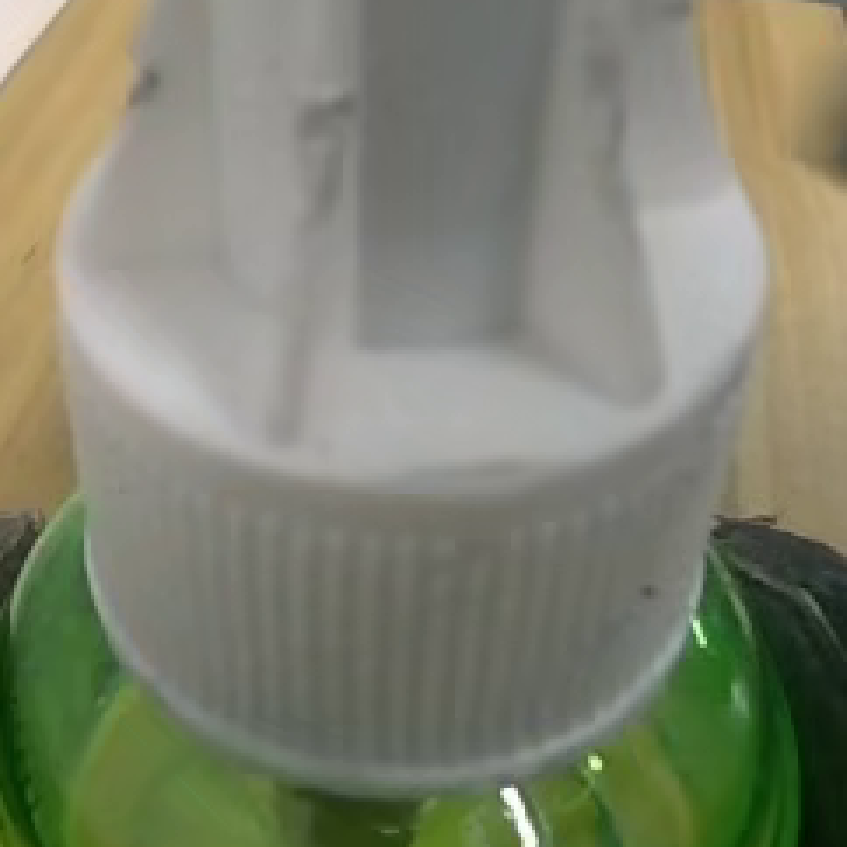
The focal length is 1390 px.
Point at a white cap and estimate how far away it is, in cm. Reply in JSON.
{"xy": [414, 271], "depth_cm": 5.7}
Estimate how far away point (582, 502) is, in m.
0.055
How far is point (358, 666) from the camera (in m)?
0.058
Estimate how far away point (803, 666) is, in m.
0.073
